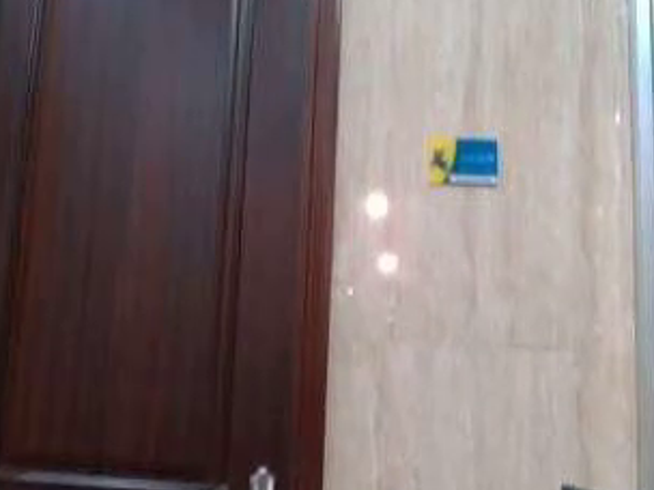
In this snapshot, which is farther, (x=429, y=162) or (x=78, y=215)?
(x=78, y=215)

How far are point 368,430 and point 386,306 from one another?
0.144 m

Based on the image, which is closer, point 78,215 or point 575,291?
point 575,291

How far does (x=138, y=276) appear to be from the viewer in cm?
127.0

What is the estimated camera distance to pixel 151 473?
3.915 feet

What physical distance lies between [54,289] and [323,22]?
0.598m

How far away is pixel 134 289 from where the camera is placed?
1.267 meters

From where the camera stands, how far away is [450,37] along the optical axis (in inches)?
44.82

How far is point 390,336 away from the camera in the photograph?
3.488ft

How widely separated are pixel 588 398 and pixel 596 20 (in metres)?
0.470

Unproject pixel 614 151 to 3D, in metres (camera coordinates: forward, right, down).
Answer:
(1.126, 0.468, -0.114)

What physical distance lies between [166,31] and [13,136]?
1.049 ft

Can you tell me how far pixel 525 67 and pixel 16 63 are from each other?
0.942 m

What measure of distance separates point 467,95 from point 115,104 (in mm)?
655

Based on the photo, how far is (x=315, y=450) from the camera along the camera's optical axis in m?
1.049

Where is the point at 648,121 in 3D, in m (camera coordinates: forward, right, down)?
(1.120, 0.522, -0.151)

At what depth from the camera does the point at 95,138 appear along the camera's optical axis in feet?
4.352

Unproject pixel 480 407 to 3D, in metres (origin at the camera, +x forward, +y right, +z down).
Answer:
(1.051, 0.234, 0.184)

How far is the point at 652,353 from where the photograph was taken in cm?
102.4

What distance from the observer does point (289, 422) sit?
1.072 m

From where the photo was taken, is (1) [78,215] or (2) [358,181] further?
(1) [78,215]
